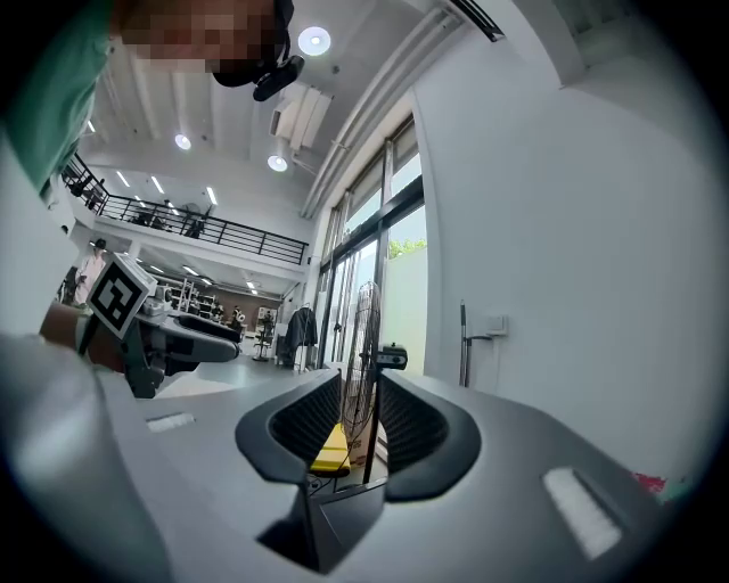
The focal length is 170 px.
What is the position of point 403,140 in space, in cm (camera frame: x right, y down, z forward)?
(69.1, -234.2, 228.4)

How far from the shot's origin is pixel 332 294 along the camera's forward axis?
3309 mm

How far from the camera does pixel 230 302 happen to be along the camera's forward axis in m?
5.463

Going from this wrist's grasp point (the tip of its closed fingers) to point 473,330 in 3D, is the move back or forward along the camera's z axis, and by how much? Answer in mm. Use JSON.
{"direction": "forward", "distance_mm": 562}

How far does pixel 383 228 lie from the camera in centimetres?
210.0

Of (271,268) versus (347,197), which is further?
(271,268)

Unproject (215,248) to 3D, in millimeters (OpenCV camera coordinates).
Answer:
(-4004, -971, 3855)

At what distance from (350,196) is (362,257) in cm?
217.4

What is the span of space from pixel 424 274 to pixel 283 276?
4369 millimetres

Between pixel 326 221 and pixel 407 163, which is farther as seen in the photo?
pixel 326 221

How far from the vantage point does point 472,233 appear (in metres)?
0.766

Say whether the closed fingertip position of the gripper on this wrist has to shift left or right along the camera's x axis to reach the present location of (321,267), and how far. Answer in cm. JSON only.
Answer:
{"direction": "left", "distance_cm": 97.4}

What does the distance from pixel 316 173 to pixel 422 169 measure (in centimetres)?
393.5

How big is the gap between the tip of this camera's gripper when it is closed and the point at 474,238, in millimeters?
903

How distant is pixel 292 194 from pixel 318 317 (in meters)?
4.083

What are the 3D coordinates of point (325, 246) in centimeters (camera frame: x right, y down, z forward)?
(-95.3, -99.0, 441.0)

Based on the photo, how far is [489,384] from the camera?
54.7 centimetres

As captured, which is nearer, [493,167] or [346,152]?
[493,167]

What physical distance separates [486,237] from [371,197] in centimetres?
249.0

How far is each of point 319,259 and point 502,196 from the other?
161.80 inches

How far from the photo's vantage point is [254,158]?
4.021 meters

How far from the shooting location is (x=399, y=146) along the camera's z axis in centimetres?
237.7

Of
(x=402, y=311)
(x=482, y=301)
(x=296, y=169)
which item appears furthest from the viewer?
(x=296, y=169)

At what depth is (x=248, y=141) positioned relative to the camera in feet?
12.103

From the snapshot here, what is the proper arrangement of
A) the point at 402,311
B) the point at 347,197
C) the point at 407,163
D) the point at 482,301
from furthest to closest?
the point at 347,197 → the point at 407,163 → the point at 402,311 → the point at 482,301

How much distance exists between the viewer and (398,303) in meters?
1.668

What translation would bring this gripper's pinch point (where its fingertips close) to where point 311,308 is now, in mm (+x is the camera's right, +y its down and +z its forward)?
(-1208, 530, 3964)
